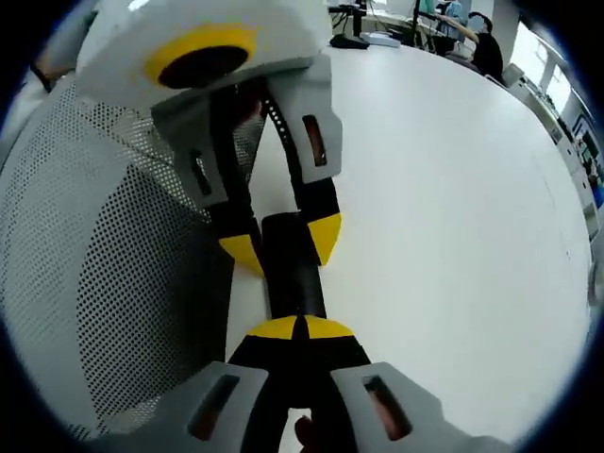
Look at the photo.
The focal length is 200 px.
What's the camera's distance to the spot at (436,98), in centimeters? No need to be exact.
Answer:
Roughly 24 centimeters.
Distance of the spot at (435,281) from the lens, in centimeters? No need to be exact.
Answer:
Roughly 14 centimeters.
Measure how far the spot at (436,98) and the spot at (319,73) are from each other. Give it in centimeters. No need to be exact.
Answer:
Roughly 33 centimeters.
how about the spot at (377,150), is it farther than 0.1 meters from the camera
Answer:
Yes.
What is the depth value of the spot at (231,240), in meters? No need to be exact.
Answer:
Roughly 0.12 meters.
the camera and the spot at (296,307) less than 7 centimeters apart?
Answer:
No.
